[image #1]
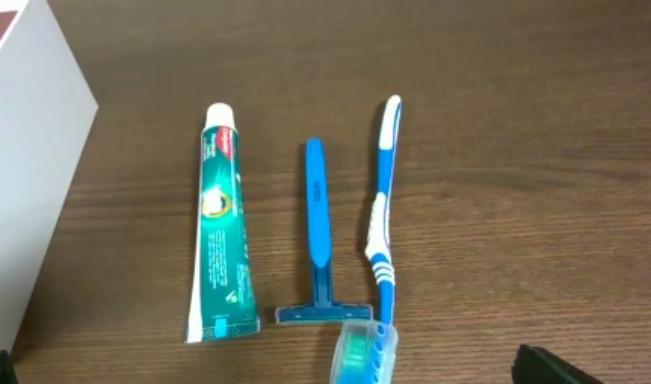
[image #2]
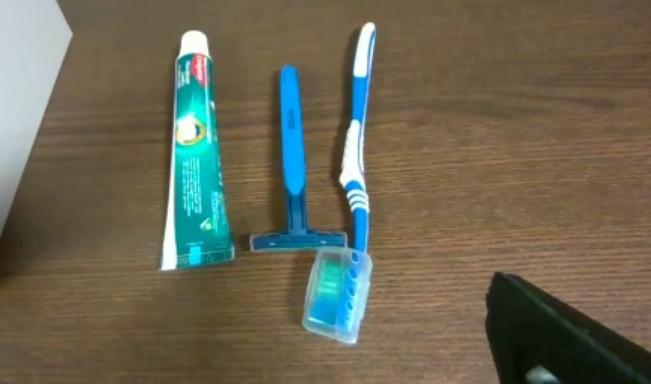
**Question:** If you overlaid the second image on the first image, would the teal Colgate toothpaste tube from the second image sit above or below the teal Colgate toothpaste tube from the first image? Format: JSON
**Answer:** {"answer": "above"}

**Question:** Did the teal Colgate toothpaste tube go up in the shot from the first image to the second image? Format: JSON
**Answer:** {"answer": "yes"}

